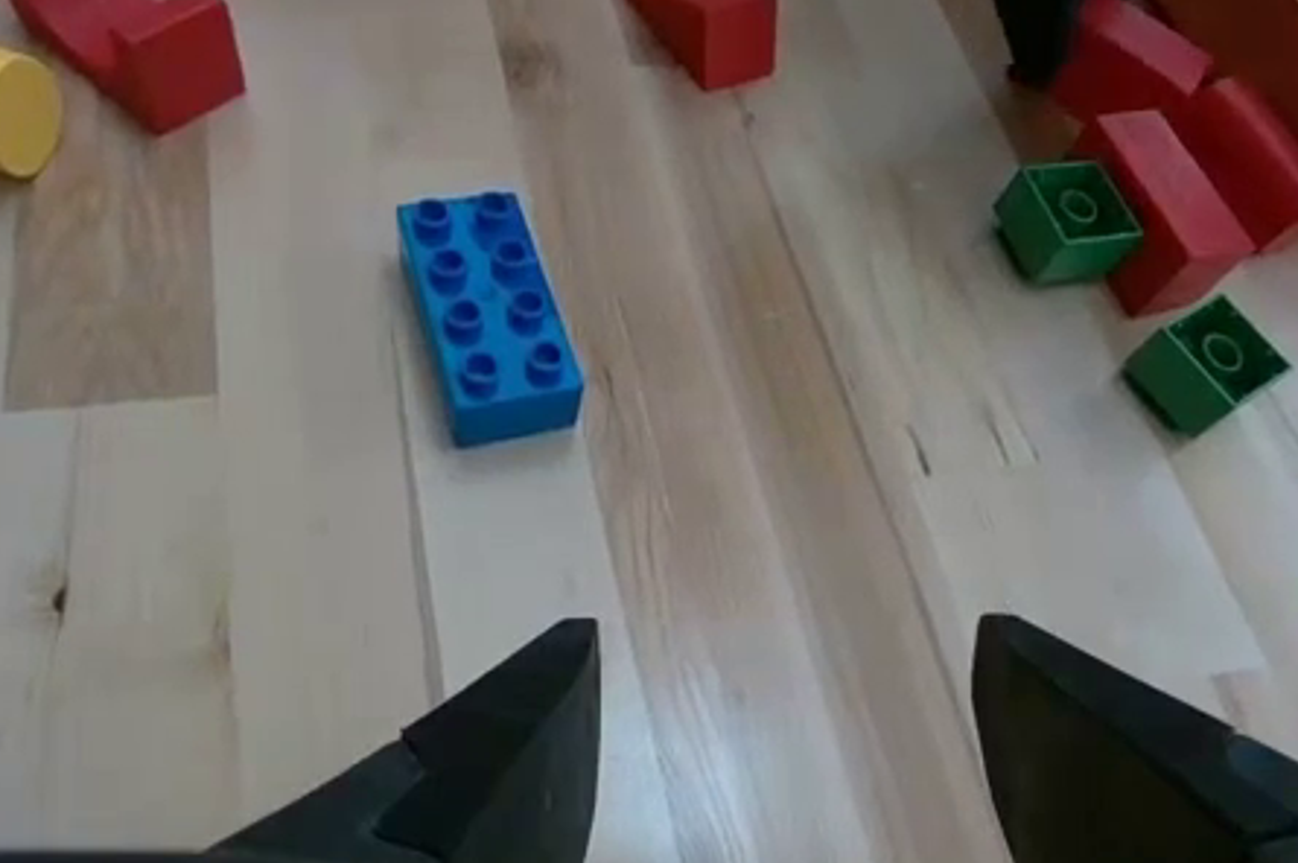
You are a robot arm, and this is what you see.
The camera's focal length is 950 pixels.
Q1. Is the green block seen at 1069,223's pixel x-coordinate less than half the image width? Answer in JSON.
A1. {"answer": "no"}

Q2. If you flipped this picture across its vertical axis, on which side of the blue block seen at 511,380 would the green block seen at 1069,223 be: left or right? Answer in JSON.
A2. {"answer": "left"}

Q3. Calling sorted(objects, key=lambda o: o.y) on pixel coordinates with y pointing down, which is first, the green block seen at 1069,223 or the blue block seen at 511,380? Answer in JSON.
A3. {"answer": "the green block"}

